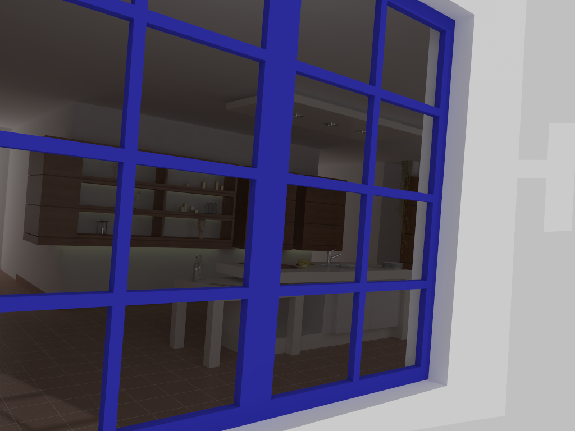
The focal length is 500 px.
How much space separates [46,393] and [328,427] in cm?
260

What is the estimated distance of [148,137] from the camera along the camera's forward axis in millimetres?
6541

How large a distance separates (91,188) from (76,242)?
2.41 ft

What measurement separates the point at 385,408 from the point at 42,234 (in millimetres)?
4836

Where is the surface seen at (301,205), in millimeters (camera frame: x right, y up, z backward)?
(219, 165, -7909)

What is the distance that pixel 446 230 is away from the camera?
6.41 ft

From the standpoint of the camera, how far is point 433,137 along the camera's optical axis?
1957 mm

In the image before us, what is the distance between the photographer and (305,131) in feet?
22.3

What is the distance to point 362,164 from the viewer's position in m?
9.98

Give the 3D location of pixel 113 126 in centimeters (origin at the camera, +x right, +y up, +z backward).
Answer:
(-219, 112, -624)

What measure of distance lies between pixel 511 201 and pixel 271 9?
4.51ft

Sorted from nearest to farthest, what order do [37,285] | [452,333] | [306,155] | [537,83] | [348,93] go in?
[452,333]
[537,83]
[348,93]
[37,285]
[306,155]

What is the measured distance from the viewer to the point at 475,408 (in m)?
2.06

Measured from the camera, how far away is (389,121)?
5.36 meters

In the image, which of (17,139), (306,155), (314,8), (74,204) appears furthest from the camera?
(306,155)

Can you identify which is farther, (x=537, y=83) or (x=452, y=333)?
(x=537, y=83)

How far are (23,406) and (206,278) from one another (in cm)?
205

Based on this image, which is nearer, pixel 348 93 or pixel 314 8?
pixel 314 8

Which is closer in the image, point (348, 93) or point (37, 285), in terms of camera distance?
point (348, 93)

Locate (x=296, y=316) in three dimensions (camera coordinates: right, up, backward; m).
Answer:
(0.08, -0.96, -4.74)

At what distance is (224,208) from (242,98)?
2348 millimetres

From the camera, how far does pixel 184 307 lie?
4.71 metres

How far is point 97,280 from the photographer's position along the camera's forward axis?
20.4ft
